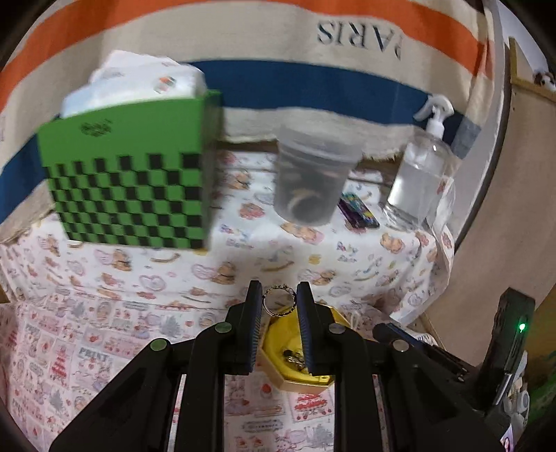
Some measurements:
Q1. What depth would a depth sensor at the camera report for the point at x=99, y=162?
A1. about 11.8 cm

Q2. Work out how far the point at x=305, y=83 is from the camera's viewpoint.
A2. about 21.9 cm

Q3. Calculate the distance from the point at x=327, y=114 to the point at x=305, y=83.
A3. about 5.0 cm

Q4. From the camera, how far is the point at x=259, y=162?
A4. about 28.6 cm

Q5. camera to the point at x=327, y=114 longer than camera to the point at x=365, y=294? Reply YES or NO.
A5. NO

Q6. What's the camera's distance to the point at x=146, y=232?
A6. about 16.8 cm

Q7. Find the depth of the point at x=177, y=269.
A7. about 22.7 cm

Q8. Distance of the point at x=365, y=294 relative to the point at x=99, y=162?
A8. about 37.9 cm

